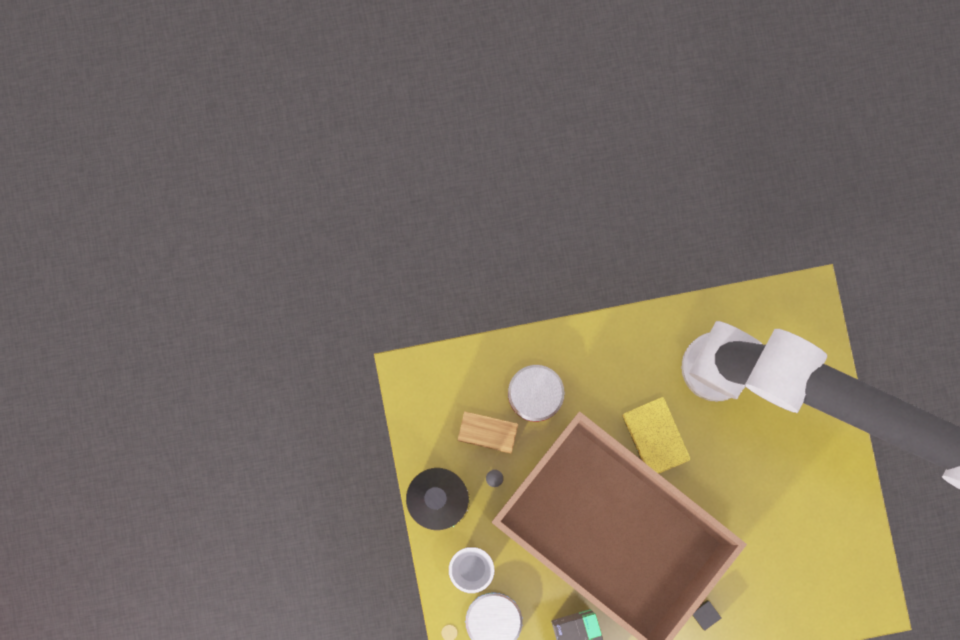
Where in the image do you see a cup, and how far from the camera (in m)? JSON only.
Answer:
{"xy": [471, 570], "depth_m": 2.952}

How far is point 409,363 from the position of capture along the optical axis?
298.8cm

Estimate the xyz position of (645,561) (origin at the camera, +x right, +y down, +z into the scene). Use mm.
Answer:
(251, 366, 2953)

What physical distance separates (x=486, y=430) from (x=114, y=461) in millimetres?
1063

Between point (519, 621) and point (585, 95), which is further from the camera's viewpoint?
point (585, 95)

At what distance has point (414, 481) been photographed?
273.0 cm

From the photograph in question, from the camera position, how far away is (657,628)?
114.32 inches

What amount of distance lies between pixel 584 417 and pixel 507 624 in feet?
1.209

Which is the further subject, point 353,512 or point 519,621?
point 353,512

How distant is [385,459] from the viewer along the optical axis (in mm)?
3721

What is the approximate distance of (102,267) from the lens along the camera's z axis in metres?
3.761

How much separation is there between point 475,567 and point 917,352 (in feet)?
3.919

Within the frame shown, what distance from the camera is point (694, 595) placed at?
9.138ft

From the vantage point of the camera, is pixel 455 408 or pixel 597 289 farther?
pixel 597 289

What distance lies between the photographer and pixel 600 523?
295.9cm

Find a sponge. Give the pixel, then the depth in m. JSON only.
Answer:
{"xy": [656, 436], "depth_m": 2.948}

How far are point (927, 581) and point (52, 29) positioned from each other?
6.542 ft

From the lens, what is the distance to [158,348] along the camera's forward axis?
374.4 centimetres

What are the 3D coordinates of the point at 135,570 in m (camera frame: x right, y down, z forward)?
(-0.654, 0.476, 3.702)
